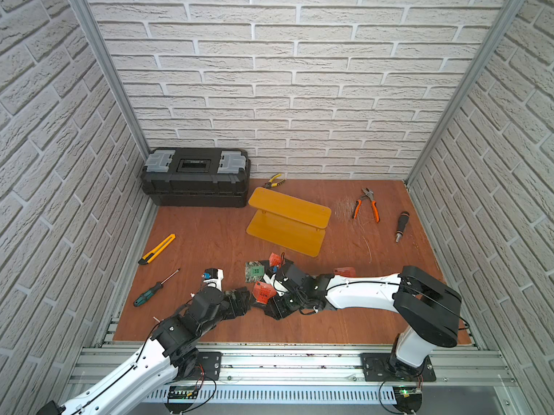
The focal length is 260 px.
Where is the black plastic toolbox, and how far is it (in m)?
(181, 176), 1.007 m
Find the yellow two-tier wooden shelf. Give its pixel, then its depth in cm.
(281, 219), 94.2 cm
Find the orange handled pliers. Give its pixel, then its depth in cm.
(367, 194), 116.7 cm
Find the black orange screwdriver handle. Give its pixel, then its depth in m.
(403, 219), 1.078 m
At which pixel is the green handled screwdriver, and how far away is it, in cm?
(143, 297), 85.8 cm
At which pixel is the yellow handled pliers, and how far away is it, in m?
(269, 184), 1.212 m
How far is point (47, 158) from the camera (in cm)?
63.8
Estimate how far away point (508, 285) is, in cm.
75.0
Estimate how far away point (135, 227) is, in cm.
108.3
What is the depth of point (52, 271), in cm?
66.3
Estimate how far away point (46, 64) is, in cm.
63.3
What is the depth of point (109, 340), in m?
0.816
